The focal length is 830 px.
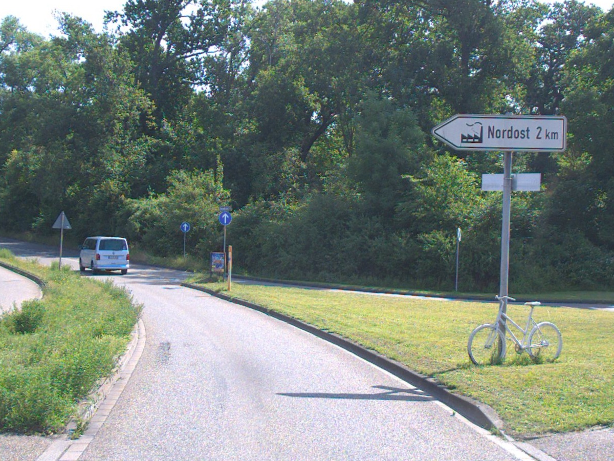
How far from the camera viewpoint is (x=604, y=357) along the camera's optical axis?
534 inches

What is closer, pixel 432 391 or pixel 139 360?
pixel 432 391

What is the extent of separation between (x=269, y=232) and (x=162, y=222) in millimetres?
12411

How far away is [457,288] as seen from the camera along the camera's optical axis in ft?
134

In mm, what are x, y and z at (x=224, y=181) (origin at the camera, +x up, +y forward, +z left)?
(3692, 65225, 6464)

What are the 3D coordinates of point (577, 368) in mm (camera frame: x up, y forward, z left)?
(-1928, 12150, -3977)

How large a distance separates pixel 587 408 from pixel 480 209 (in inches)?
1428

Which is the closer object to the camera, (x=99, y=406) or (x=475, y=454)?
(x=475, y=454)

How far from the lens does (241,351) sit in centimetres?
1531

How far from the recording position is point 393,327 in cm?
2005

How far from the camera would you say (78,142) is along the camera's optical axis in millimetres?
71808

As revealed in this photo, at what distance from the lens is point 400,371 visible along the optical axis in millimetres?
12397

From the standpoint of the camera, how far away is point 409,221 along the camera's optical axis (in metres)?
45.9

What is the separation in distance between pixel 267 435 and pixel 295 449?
500mm

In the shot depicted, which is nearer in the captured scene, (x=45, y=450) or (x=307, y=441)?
(x=45, y=450)

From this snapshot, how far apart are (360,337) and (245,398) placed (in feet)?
23.0

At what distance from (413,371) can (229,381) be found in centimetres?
267

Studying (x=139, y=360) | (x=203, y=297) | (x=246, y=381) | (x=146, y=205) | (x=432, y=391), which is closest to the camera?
(x=432, y=391)

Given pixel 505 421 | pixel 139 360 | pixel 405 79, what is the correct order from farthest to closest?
1. pixel 405 79
2. pixel 139 360
3. pixel 505 421

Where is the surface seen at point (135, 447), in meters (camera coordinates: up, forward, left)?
(-1.81, 7.16, 1.50)

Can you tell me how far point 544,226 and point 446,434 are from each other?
3800cm

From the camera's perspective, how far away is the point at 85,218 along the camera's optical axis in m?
67.2

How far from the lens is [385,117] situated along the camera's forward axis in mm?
48710
